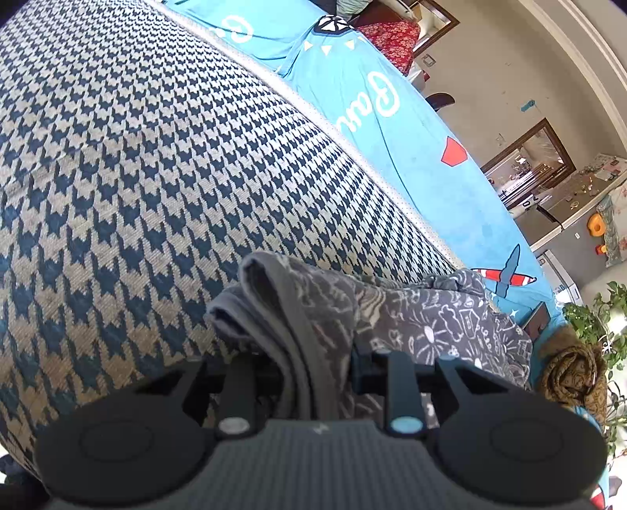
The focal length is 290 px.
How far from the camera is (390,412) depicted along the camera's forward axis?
0.06 meters

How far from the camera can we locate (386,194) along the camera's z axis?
19.07 inches

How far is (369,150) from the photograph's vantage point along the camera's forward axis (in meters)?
0.48

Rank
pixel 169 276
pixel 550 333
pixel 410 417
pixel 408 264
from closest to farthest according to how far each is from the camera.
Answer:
pixel 410 417, pixel 169 276, pixel 408 264, pixel 550 333

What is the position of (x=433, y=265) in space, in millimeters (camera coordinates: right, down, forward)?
(186, -9, 454)

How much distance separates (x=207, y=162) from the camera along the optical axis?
232 millimetres

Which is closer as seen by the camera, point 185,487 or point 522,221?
point 185,487

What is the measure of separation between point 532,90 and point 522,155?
1.13 m

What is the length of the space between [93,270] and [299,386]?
12.1 centimetres

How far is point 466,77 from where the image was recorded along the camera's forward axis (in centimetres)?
286.1

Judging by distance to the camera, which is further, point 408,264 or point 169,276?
point 408,264

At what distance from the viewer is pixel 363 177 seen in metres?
0.45

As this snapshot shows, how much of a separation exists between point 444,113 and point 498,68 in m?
1.08

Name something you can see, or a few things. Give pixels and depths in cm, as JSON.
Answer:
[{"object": "blue-and-beige houndstooth woven cover", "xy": [157, 177], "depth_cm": 18.4}]

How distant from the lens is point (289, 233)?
0.26m

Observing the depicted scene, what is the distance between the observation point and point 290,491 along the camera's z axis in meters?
0.04

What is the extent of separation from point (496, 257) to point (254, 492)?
0.66 meters

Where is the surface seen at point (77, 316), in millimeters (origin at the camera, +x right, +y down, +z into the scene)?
(-117, 22, 103)
